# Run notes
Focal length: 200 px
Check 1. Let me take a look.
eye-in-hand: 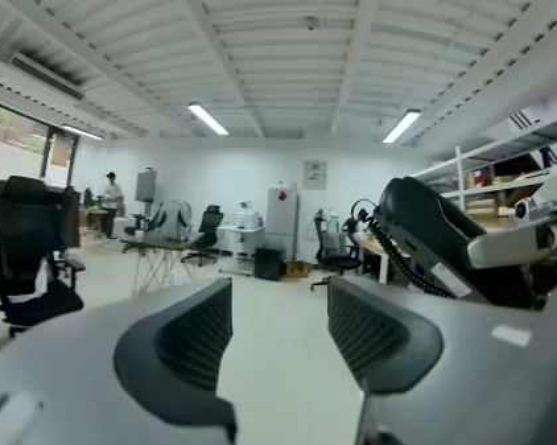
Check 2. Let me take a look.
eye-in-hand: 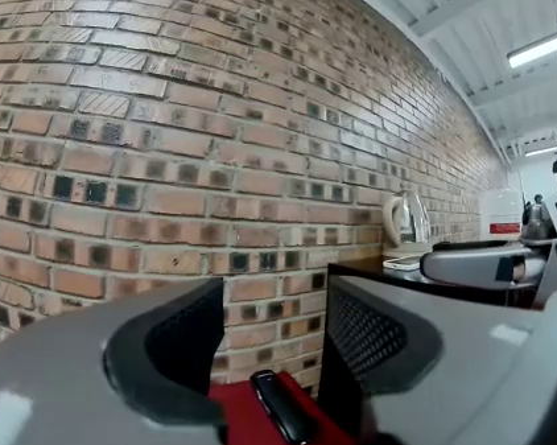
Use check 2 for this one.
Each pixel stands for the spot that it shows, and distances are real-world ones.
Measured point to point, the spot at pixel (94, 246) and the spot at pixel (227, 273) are 11.0 inches apart.
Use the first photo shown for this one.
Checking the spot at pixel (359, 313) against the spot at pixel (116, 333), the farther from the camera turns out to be the spot at pixel (359, 313).
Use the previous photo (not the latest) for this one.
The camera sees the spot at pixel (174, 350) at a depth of 2.2 inches.
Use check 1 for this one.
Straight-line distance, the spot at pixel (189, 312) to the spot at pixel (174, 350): 0.5 inches.
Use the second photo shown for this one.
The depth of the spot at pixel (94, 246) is 12.1 inches.
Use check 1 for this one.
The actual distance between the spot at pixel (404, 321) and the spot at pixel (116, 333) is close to 3.1 inches.
